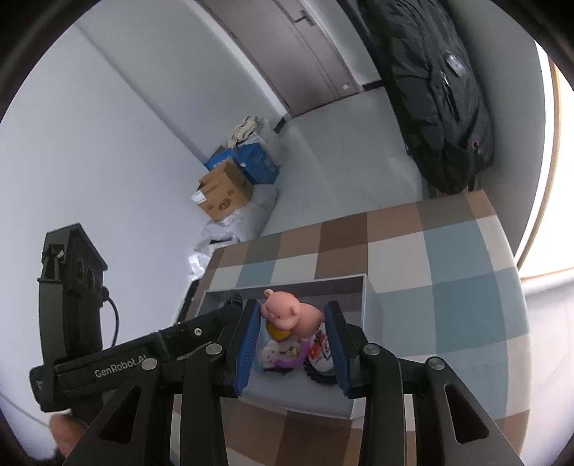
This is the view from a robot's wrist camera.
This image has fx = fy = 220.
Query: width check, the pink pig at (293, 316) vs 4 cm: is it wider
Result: no
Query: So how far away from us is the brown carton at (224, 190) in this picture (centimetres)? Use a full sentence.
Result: Measured from the camera, the brown carton at (224, 190) is 106.4 cm away.
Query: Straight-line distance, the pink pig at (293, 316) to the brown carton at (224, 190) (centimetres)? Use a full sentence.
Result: The actual distance between the pink pig at (293, 316) and the brown carton at (224, 190) is close to 107.2 cm.
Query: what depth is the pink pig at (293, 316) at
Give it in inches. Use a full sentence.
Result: The pink pig at (293, 316) lies at roughly 4.2 in from the camera.
